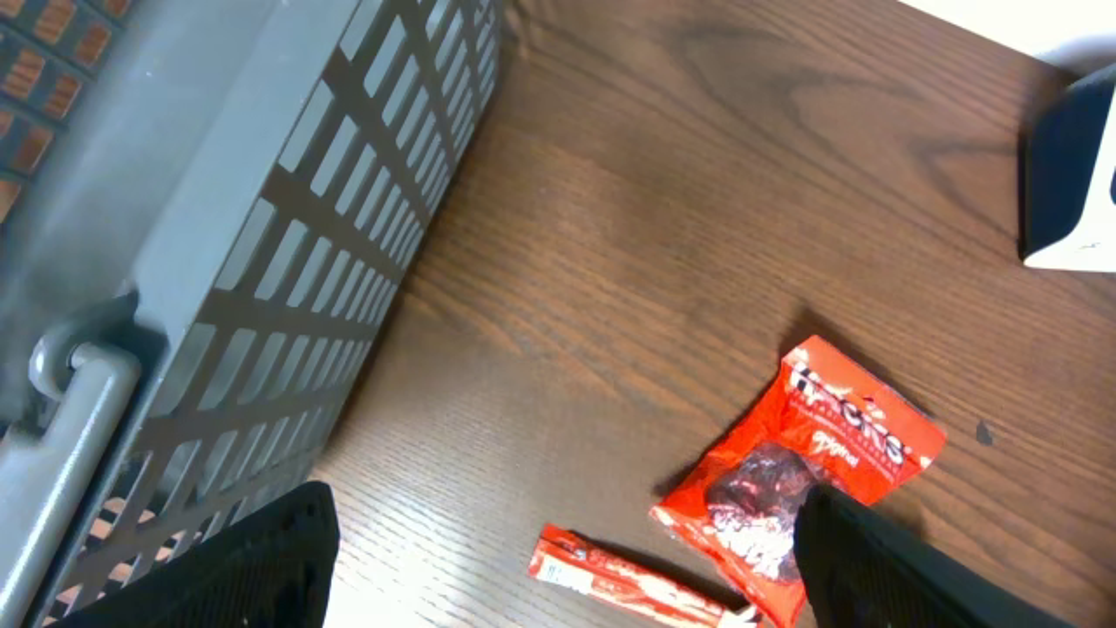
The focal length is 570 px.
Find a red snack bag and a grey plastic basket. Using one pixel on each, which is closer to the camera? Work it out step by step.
Red snack bag: pixel (830, 430), depth ~ 34.7 cm
Grey plastic basket: pixel (215, 227), depth ~ 11.8 cm
Compare the depths: 11.8 < 34.7
Closer to the camera: grey plastic basket
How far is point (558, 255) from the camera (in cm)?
38.8
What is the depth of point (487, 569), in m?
0.365
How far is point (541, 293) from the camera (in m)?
0.385
